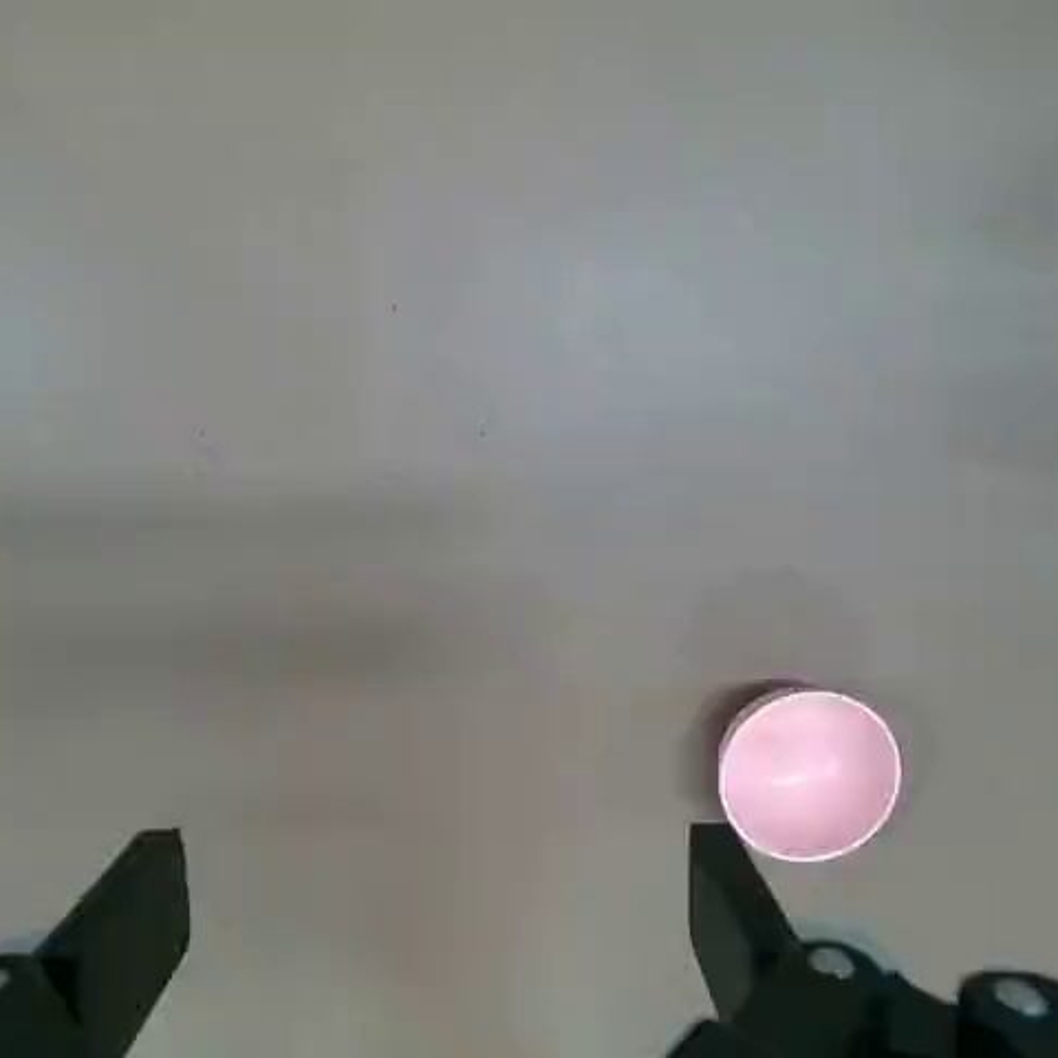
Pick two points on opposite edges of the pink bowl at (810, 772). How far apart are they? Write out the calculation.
Actual span ≈ 12.4 cm
Edges: (810, 691), (810, 860)
Span in the image = 860 - 691 = 169 px
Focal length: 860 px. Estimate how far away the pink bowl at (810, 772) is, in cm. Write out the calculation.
Distance = focal length · actual span / span in the image = 860 · 12.4 / 169 = 63.1 cm
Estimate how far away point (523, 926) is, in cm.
64.0
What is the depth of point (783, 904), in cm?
63.7
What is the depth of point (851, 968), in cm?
9.4
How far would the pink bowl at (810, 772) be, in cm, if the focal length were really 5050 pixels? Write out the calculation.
Distance = focal length · actual span / span in the image = 5050 · 12.4 / 169 = 370.5 cm
